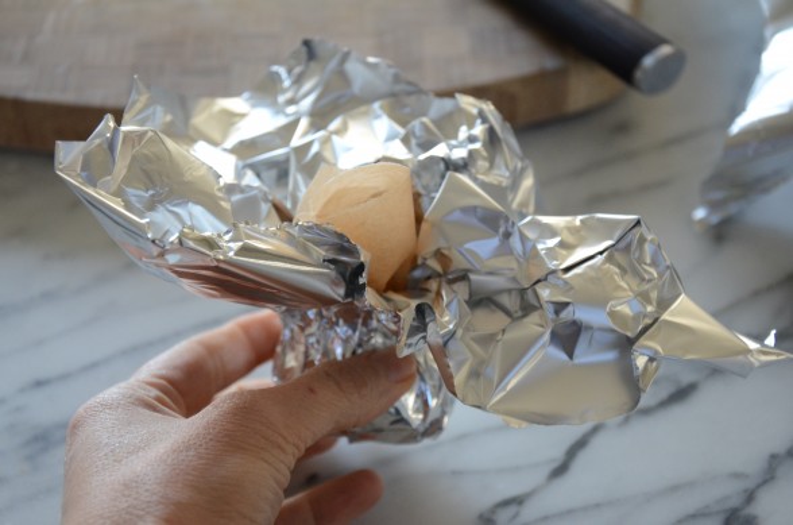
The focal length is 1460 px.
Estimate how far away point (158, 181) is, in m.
0.456
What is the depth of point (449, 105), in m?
0.526
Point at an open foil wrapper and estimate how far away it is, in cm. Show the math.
Pixel: (472, 246)
Endpoints: (62, 143), (774, 359)
Apparent span = √((774 - 62)² + (359 - 143)²) = 744 px
Actual span ≈ 23.0 cm
Distance = focal length × actual span / apparent span = 1460 × 23.0 / 744 = 45.1 cm
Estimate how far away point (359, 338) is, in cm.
49.2
